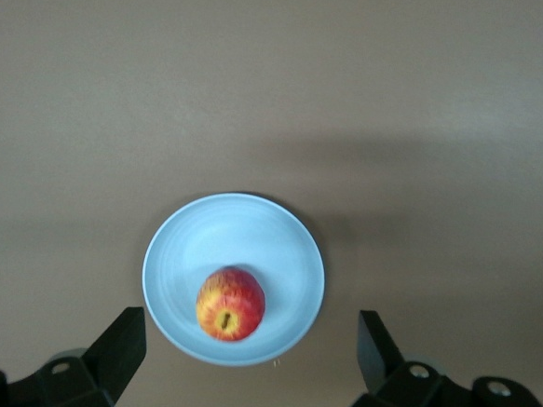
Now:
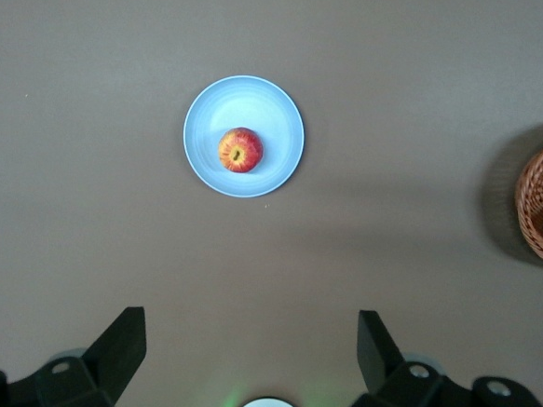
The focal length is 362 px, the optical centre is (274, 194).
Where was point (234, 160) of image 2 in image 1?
[222, 328]
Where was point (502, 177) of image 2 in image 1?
out of view
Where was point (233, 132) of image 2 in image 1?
[217, 287]
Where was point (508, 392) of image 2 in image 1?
on the gripper
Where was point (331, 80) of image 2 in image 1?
[359, 184]
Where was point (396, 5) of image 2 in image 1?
[449, 69]
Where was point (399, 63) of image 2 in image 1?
[457, 153]
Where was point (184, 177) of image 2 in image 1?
[152, 333]
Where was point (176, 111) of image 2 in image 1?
[131, 242]
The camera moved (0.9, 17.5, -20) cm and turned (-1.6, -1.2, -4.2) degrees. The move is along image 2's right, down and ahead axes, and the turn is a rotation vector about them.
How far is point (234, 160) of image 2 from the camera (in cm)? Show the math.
Match in image 1: (222, 328)
Lens distortion: small
Without the rotation = (222, 328) rotated by (1.6, 1.2, 4.2) degrees = (221, 312)
Shift in y = 312 - 160 = 152 px
Pixels from centre = 312 - 194 = 118 px
Depth = (focal length * move down - pixels from centre * move ahead) / shift = (362 * 17.5 - 118 * (-20)) / 152 = (6335 - (-2360)) / 152 = 8695 / 152 = 57.2 cm
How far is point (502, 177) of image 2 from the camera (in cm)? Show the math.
Match in image 1: out of view, so can't triangulate
Estimated depth ~ 62.2 cm
